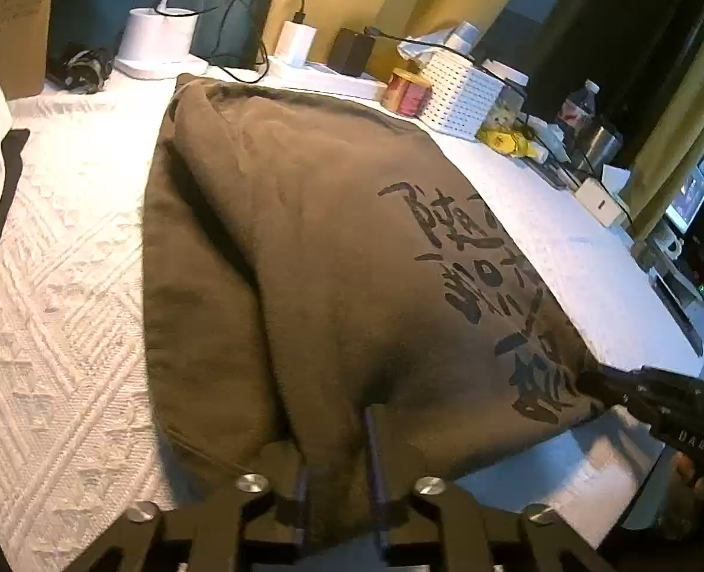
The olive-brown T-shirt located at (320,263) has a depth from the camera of 16.6cm.
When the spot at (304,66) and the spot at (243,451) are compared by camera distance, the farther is the spot at (304,66).
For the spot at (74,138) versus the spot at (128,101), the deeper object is the spot at (128,101).
